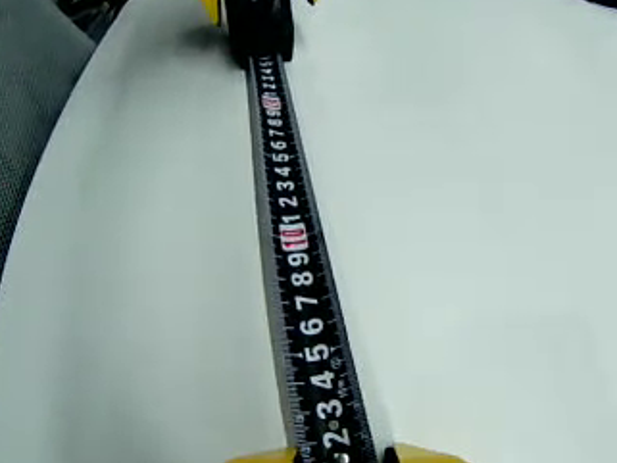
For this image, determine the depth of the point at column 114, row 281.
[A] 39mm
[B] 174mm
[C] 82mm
B
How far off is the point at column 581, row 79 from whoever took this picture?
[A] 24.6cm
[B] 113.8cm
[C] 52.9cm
A
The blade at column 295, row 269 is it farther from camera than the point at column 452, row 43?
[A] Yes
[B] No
B
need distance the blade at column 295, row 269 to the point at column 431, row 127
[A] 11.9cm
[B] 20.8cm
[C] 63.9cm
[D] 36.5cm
A
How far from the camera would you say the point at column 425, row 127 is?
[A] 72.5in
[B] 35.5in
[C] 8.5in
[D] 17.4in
C
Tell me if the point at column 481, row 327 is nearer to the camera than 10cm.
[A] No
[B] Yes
A
